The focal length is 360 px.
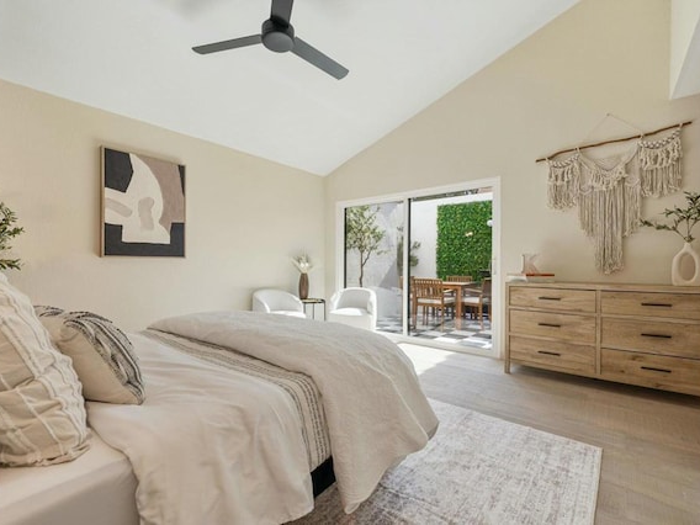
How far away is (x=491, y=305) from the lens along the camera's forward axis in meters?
4.17

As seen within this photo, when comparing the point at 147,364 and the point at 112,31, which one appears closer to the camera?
the point at 147,364

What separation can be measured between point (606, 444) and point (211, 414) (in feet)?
7.60

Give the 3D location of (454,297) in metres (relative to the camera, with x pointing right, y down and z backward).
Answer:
(1.34, 0.45, -4.68)

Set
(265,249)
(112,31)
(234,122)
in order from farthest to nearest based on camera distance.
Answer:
(265,249) → (234,122) → (112,31)

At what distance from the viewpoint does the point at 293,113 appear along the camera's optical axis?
4096 millimetres

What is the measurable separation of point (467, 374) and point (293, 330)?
2230mm

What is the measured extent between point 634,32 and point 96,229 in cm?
518

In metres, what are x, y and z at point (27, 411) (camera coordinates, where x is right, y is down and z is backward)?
(-0.73, 0.34, -0.79)

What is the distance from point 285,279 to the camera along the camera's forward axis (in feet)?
16.2

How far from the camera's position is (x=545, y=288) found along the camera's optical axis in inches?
127

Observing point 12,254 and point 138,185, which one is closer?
point 12,254

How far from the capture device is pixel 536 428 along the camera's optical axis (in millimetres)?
2337

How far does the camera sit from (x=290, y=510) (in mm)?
1077

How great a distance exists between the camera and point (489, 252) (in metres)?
4.30

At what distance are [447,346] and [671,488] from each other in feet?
8.49

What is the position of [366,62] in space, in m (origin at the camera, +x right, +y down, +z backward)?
(0.16, -2.02, -3.62)

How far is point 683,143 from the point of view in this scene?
3072mm

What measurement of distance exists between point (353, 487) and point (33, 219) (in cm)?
322

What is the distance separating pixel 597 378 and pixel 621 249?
3.84ft

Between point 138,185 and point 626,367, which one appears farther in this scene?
point 138,185

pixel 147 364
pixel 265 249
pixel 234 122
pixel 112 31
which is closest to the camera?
pixel 147 364

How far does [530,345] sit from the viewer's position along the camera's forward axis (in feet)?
10.8
